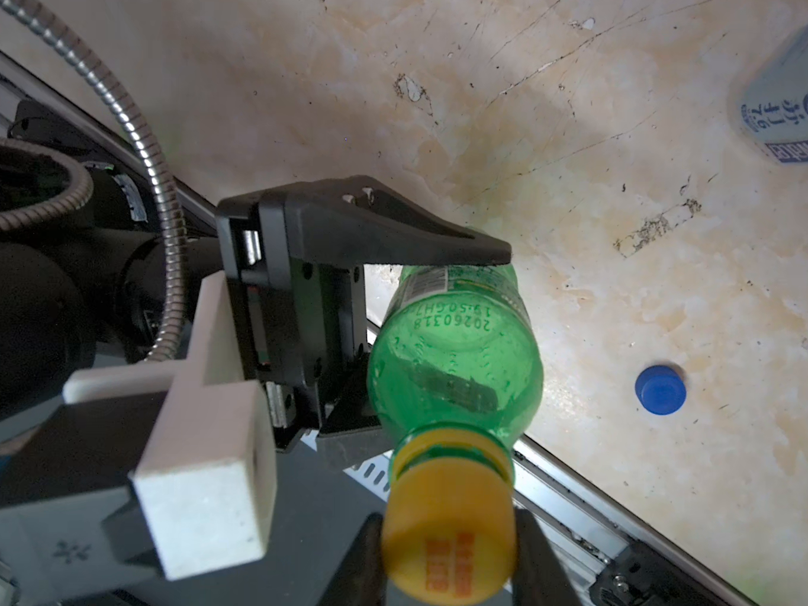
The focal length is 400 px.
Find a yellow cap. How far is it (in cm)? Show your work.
Pixel: (448, 537)
Edges: (385, 517), (514, 517)
Size in pixels = 514 - 385 = 129 px
Actual size: about 2.7 cm
Distance from the camera = focal length * actual size / size in pixels = 400 * 2.7 / 129 = 8.4 cm
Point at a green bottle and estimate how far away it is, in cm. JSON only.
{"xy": [456, 372], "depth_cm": 11.7}
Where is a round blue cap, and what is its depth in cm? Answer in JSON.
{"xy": [661, 391], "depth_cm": 29.0}
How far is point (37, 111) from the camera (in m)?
0.320
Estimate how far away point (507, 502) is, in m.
0.085
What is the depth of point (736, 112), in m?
0.248
